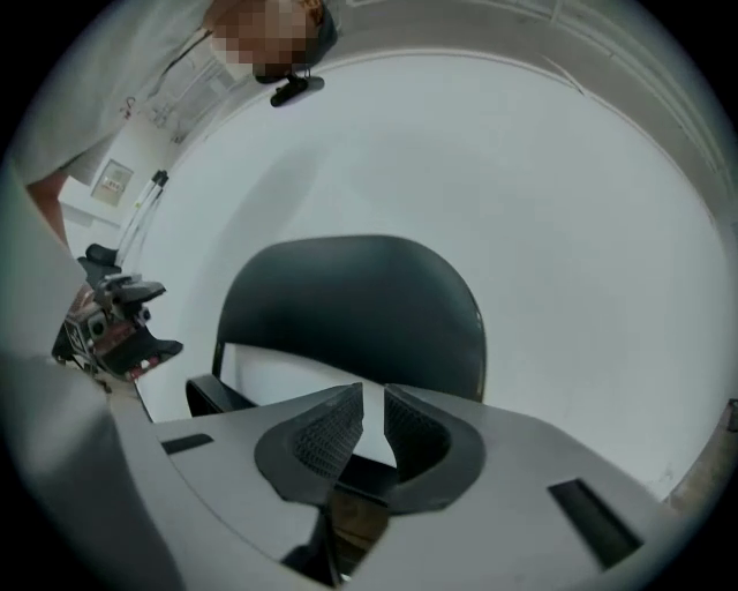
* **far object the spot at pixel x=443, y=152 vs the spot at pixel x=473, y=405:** spot at pixel x=443, y=152
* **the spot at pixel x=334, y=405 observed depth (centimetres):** 8
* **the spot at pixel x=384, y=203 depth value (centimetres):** 29
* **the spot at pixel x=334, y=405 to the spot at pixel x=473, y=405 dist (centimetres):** 7
